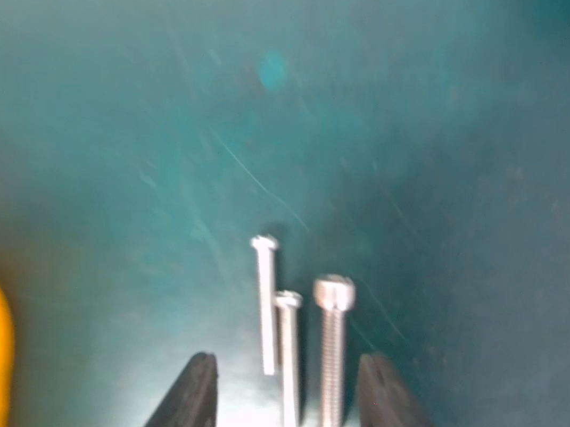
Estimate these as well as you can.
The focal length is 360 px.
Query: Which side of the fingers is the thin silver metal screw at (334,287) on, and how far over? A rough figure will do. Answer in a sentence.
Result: I need to move sideways to line up with the thin silver metal screw at (334,287), and the move is 2 centimetres right.
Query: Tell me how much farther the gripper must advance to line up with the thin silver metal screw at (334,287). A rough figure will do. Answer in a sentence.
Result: Along the gripper's pointing direction, the thin silver metal screw at (334,287) lies ahead of the fingertips by 3 centimetres.
